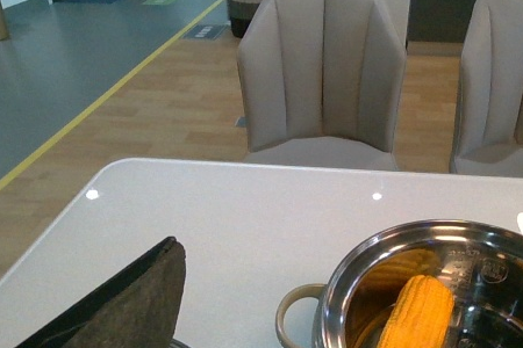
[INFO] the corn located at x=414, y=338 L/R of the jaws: right
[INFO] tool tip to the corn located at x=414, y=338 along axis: 7 in
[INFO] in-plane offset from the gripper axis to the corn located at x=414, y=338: right 2 in, down 10 in
